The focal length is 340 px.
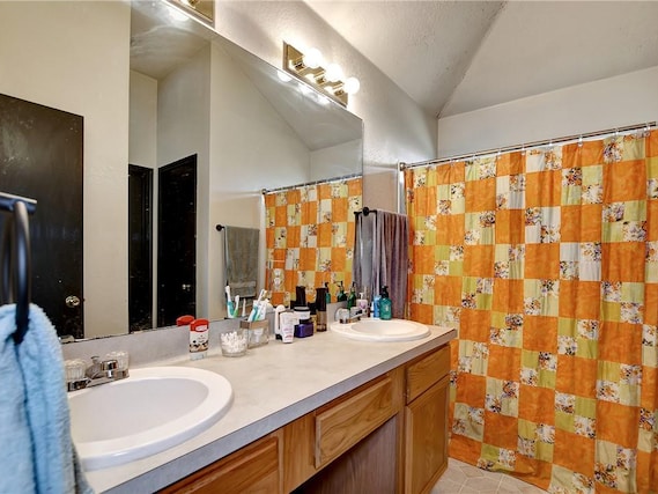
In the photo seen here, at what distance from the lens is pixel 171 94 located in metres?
1.13

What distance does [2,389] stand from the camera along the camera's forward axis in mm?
344

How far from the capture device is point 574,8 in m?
1.89

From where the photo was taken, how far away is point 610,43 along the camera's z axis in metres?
2.01

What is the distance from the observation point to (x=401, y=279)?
215cm

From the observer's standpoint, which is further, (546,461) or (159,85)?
(546,461)

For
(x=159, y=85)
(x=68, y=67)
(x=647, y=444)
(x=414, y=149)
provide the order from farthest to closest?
1. (x=414, y=149)
2. (x=647, y=444)
3. (x=159, y=85)
4. (x=68, y=67)

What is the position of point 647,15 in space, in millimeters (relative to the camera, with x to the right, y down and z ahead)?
(1754, -1274, 1841)

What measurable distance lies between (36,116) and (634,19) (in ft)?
9.23

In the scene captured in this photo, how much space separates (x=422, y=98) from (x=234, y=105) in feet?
5.61

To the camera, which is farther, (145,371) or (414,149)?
(414,149)

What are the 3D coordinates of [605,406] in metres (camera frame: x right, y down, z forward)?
(1.39, 0.80, 1.68)

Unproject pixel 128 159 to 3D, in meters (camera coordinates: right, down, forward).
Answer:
(-0.61, -0.27, 1.04)

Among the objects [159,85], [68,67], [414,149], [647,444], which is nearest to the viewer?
[68,67]

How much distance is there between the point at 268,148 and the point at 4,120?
856 millimetres

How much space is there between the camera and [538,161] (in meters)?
1.87

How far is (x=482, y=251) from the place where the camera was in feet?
6.67

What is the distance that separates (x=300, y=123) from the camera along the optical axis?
166 cm

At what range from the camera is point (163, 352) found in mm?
1104

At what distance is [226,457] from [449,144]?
278 centimetres

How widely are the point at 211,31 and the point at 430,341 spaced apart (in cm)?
150

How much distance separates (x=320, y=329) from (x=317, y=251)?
40 cm

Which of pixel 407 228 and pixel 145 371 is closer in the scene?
pixel 145 371
